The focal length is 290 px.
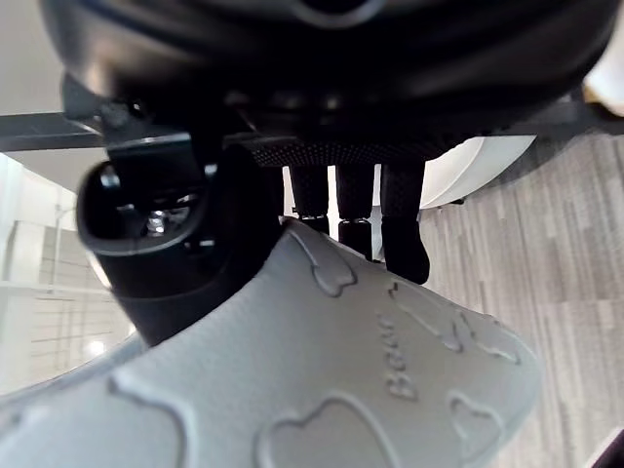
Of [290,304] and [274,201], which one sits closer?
[290,304]

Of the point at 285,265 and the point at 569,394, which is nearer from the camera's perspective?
the point at 285,265

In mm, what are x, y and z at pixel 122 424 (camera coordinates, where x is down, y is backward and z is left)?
(28, -44, 30)

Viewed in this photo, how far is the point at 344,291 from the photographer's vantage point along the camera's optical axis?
7.3 centimetres

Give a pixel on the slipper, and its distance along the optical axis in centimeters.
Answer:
[322, 391], 5.6 centimeters

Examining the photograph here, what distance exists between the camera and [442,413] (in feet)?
0.204

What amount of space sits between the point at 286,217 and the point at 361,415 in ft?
0.175

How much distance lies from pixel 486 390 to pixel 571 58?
68 mm

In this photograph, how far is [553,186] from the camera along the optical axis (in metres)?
0.774

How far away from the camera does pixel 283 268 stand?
0.068 metres

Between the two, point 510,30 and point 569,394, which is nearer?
point 510,30

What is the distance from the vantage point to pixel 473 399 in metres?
0.067

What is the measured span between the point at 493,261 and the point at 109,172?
1.120 meters

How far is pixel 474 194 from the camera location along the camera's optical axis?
1.088m

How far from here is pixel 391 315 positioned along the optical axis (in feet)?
0.246

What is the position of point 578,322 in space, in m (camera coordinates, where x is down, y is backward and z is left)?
(0.203, -0.703, -0.621)

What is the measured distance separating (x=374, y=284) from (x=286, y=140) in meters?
0.044

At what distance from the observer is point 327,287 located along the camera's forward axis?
0.071m
